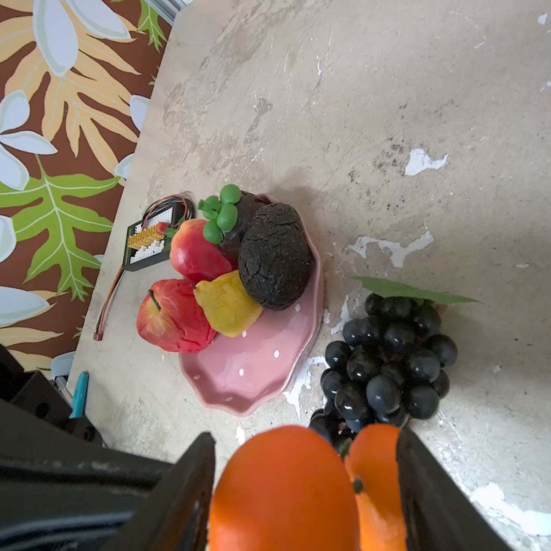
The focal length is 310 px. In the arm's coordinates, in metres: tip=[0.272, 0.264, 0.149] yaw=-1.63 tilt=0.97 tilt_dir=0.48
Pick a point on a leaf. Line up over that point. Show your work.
Leaf: at (381, 283)
Going straight down, the gripper lands at: (303, 451)
Gap right in the picture ≈ -0.016 m (measured in the arm's xy plane; from this camera angle, the point appears right of the landing spot)
Gap up in the picture ≈ 0.080 m
Picture right, in the arm's axes = (cos(yaw), sin(yaw)) = (cos(-1.63), sin(-1.63)) = (-0.059, -0.998)
Picture up, in the arm's axes = (-sin(yaw), cos(yaw)) = (0.998, -0.059)
Move = gap right × picture right + gap up × picture up = -0.016 × (-0.059, -0.998) + 0.080 × (0.998, -0.059) = (0.081, 0.011) m
Goal = tip + move = (0.272, 0.264) + (0.081, 0.011) = (0.353, 0.275) m
Length of the move = √(0.081² + 0.011²) = 0.082 m
Already lined up (within 0.02 m)? 0.082 ≥ 0.02, so no
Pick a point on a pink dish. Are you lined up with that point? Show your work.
Pink dish: at (240, 372)
Going straight down, the gripper lands at: (303, 451)
Gap right in the picture ≈ -0.167 m
Gap up in the picture ≈ 0.029 m
Picture right, in the arm's axes = (cos(yaw), sin(yaw)) = (cos(-1.63), sin(-1.63)) = (-0.059, -0.998)
Picture up, in the arm's axes = (-sin(yaw), cos(yaw)) = (0.998, -0.059)
Move = gap right × picture right + gap up × picture up = -0.167 × (-0.059, -0.998) + 0.029 × (0.998, -0.059) = (0.039, 0.165) m
Goal = tip + move = (0.272, 0.264) + (0.039, 0.165) = (0.311, 0.429) m
Length of the move = √(0.039² + 0.165²) = 0.170 m
Lined up (within 0.02 m)? 0.170 ≥ 0.02, so no
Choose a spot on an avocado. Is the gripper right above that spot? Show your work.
Avocado: at (277, 261)
Going straight down, the gripper lands at: (303, 451)
Gap right in the picture ≈ -0.079 m
Gap up in the picture ≈ 0.099 m
Picture right, in the arm's axes = (cos(yaw), sin(yaw)) = (cos(-1.63), sin(-1.63)) = (-0.059, -0.998)
Picture up, in the arm's axes = (-sin(yaw), cos(yaw)) = (0.998, -0.059)
Move = gap right × picture right + gap up × picture up = -0.079 × (-0.059, -0.998) + 0.099 × (0.998, -0.059) = (0.103, 0.073) m
Goal = tip + move = (0.272, 0.264) + (0.103, 0.073) = (0.375, 0.337) m
Length of the move = √(0.103² + 0.073²) = 0.126 m
Lined up (within 0.02 m)? 0.126 ≥ 0.02, so no
